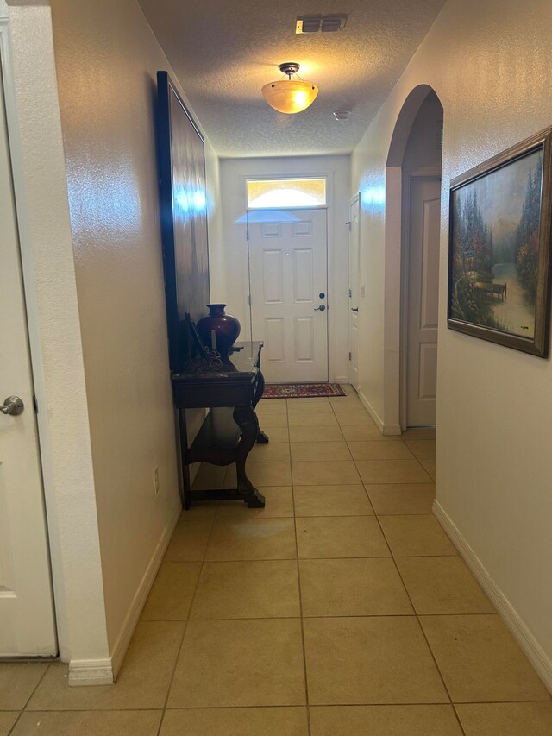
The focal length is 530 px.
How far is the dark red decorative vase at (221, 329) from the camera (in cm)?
323.8
